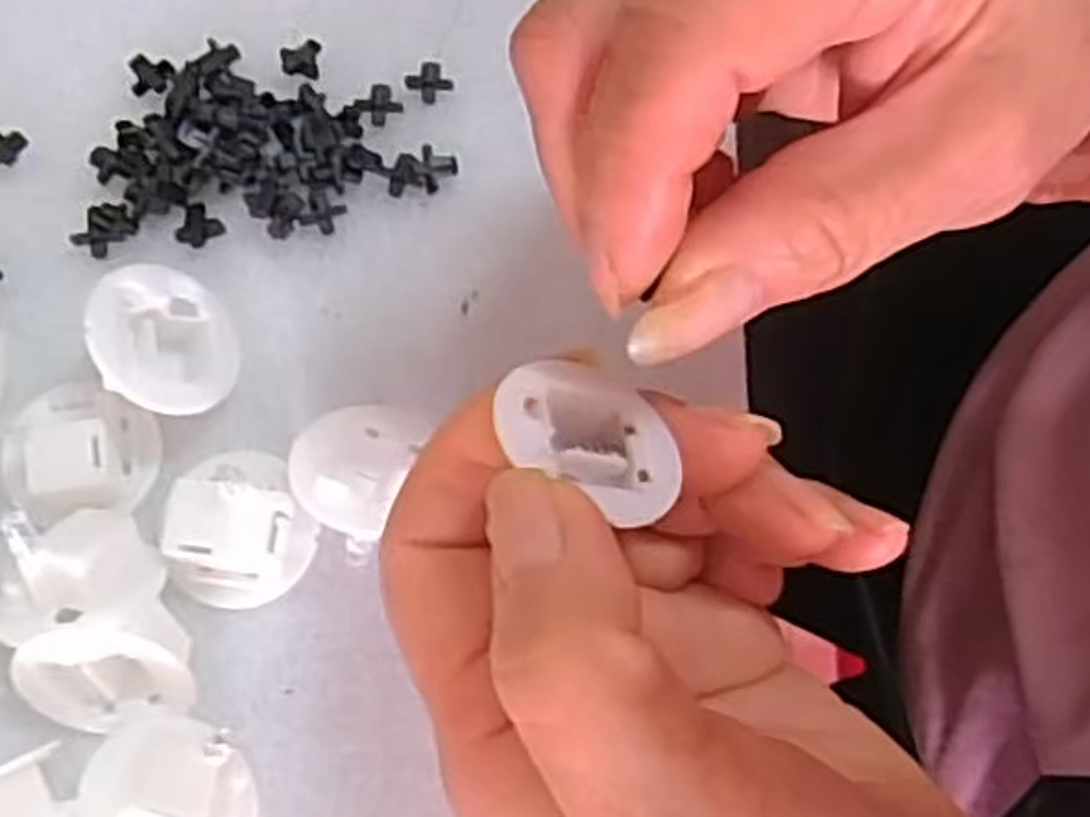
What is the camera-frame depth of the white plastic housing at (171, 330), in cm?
23.4
